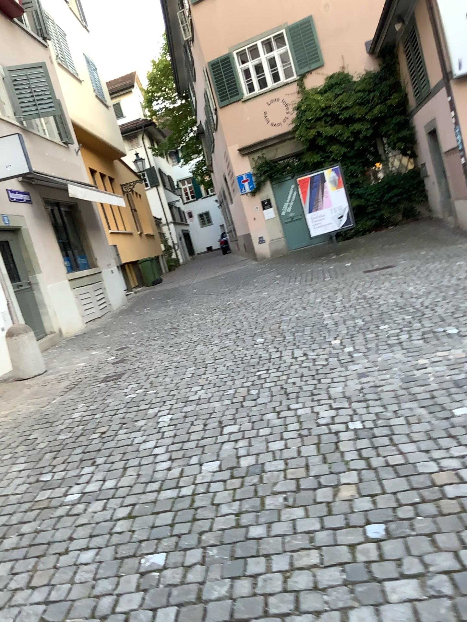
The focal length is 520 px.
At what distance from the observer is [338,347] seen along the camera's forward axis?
4684 mm

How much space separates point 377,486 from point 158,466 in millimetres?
1338

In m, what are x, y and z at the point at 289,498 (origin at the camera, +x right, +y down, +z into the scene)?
(0.27, 0.93, 2.48)

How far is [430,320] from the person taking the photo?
15.7 feet

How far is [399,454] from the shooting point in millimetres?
2654

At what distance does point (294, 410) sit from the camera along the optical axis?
3508mm

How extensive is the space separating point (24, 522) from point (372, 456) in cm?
191

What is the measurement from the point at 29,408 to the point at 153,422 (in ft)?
5.48

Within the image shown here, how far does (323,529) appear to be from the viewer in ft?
7.17

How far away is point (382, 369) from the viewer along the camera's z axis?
12.9ft

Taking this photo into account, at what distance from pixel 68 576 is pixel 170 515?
1.73 ft

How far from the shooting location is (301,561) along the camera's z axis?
2021mm

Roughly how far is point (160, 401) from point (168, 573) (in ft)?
7.37

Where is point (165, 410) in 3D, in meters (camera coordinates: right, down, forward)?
(-0.53, 0.84, 4.08)

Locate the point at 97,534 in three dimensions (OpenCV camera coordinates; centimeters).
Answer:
(-66, 113, 255)

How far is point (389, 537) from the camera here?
204 centimetres

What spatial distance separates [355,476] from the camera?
254cm
